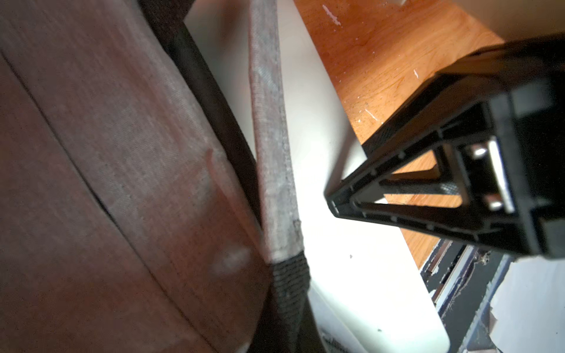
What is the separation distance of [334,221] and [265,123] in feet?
0.230

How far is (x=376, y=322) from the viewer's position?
5.37 inches

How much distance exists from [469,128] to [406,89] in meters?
0.230

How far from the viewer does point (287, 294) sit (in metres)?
0.071

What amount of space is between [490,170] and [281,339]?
96mm

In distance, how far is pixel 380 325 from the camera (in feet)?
0.451

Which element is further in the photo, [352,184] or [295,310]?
[352,184]

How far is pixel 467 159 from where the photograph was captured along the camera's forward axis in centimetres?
8.0

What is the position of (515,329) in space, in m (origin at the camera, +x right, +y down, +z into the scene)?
(0.356, 0.231, 0.305)

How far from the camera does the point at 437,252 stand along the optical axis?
262 millimetres

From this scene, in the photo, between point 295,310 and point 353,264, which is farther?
point 353,264

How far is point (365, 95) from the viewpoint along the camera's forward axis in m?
0.238

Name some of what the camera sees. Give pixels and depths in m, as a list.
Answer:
- laptop (317, 137): 0.112 m

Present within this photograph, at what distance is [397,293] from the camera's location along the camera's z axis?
13.8cm

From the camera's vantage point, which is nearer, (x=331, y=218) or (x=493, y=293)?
(x=331, y=218)

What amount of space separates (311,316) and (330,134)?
0.083m

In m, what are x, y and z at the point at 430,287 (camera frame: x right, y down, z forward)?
(0.185, 0.139, 0.251)

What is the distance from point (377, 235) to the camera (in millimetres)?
128
